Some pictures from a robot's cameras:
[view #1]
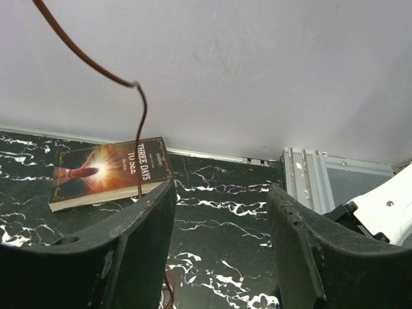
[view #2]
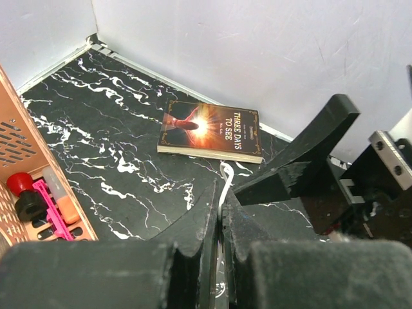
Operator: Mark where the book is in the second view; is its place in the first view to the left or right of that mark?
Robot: Left
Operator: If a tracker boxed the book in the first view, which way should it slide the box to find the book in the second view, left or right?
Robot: Right
